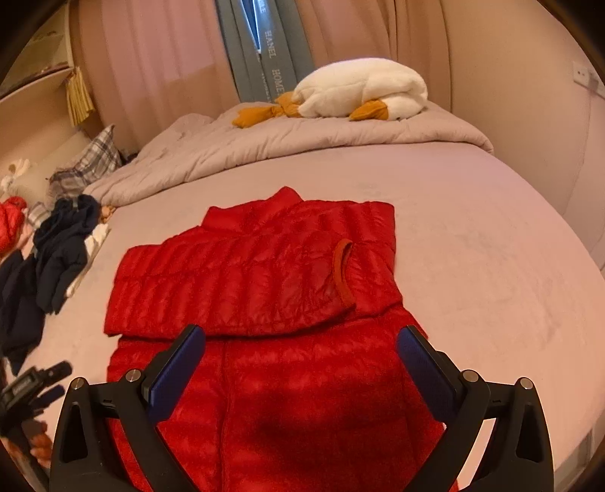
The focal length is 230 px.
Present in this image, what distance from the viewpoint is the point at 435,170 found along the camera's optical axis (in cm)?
45.0

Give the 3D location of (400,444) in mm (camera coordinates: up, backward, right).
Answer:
(-155, -138, 83)

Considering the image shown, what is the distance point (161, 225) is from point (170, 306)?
0.36 meters

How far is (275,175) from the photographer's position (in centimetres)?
55.5

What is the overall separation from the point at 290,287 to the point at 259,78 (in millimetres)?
1305

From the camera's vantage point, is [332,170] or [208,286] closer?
[208,286]

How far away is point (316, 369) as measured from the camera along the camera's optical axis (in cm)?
19.7

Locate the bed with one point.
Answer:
[69, 328]

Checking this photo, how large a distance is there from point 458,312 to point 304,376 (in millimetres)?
191

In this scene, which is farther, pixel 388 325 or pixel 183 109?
pixel 183 109

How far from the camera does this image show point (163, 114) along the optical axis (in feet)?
3.48

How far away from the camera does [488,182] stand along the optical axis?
15.29 inches

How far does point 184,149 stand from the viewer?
0.79 metres

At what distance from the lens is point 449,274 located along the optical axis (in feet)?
0.87

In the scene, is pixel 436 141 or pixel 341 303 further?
pixel 436 141

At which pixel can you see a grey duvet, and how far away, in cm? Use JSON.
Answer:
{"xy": [303, 140], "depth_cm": 60.6}

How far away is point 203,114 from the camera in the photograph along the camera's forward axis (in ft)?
3.70

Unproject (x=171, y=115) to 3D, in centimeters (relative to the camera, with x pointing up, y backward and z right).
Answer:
(90.4, -108.1, -80.4)

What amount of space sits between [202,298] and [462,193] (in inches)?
19.27
